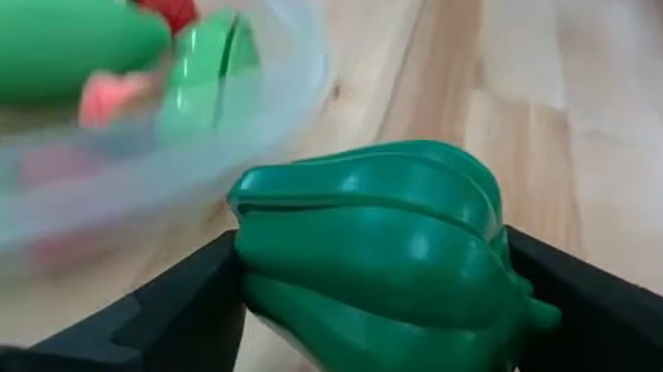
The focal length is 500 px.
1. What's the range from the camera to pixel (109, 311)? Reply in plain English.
The range from the camera to pixel (109, 311) is 2.7in.
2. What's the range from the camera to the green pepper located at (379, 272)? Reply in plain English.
The range from the camera to the green pepper located at (379, 272) is 3.1in.
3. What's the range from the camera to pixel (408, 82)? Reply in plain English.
The range from the camera to pixel (408, 82) is 9.2in.
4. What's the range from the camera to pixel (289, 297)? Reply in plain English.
The range from the camera to pixel (289, 297) is 3.5in.
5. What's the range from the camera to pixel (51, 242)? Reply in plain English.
The range from the camera to pixel (51, 242) is 5.3in.
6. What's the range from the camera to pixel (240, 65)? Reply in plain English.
The range from the camera to pixel (240, 65) is 6.9in.
